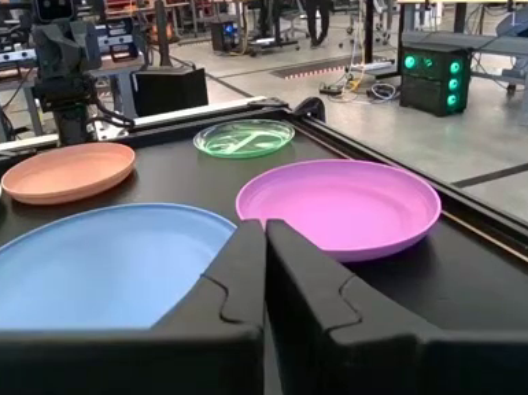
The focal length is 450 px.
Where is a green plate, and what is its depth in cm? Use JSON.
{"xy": [247, 139], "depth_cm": 70.4}
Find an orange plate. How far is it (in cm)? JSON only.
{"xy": [70, 173], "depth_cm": 63.9}
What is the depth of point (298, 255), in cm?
8.3
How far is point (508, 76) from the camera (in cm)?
302.6
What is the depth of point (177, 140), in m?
0.75
